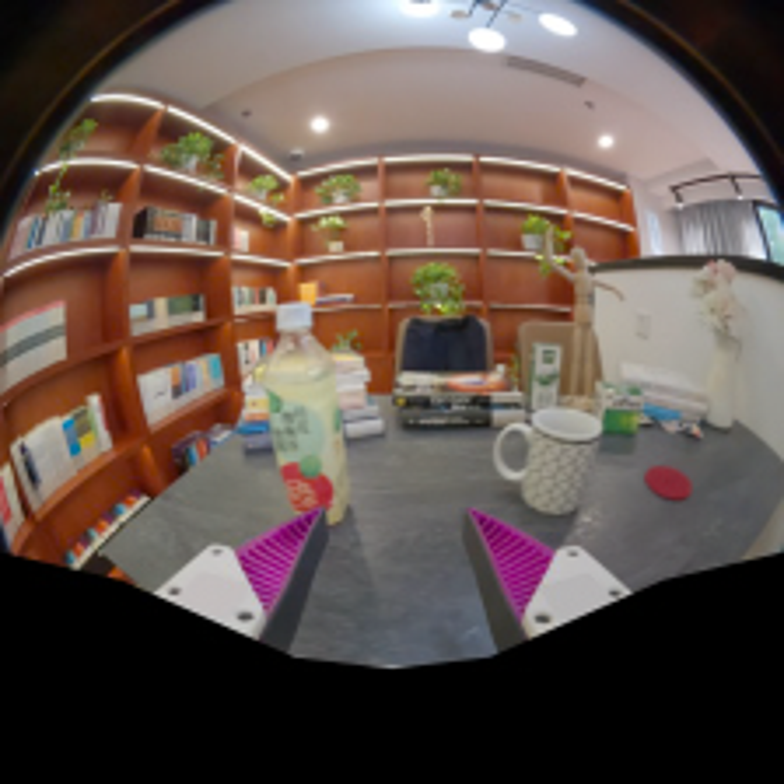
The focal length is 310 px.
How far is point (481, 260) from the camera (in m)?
2.239
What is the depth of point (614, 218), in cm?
195.5
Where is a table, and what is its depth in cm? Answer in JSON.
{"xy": [404, 526], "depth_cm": 28.0}
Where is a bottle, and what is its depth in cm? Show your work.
Position in the image: (306, 421)
Edges: (269, 417), (338, 407)
Apparent size = sqrt((338 - 269)^2 + (417 - 407)^2) = 70 px
Actual size ≈ 6.1 cm
Depth = focal length * actual size / apparent size = 310 * 6.1 / 70 = 27.0 cm
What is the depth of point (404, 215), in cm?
230.5
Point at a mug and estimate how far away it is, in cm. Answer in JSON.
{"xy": [551, 460], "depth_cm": 25.9}
